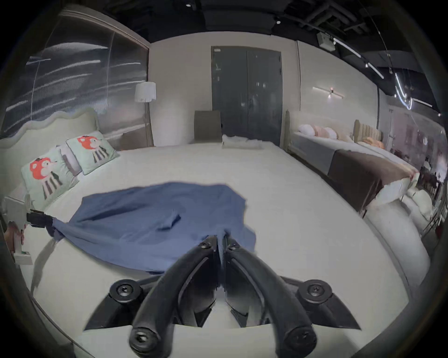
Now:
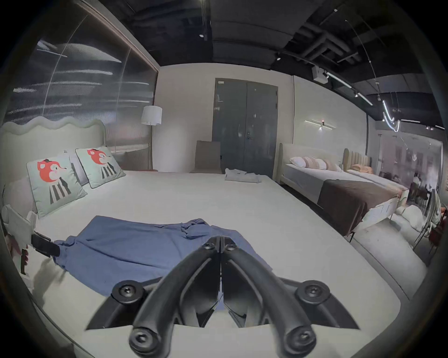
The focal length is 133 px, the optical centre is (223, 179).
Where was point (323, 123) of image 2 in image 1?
[332, 91]
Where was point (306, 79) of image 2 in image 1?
[311, 45]
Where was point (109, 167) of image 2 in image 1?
[101, 150]
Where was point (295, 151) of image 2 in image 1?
[302, 119]
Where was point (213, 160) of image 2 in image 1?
[214, 129]
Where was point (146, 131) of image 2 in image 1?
[143, 110]
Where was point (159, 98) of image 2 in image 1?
[152, 74]
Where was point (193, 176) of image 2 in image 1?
[190, 147]
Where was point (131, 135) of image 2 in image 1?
[127, 116]
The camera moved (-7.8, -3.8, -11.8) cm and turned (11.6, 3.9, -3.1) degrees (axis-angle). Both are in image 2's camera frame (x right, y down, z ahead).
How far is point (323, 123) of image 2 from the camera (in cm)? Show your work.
In image 1: (332, 91)
Lens distortion: too large to triangulate
Depth by eye: about 268.3 cm
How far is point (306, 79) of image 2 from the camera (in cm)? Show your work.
In image 1: (311, 45)
Lens distortion: too large to triangulate
Depth by eye: about 240.1 cm
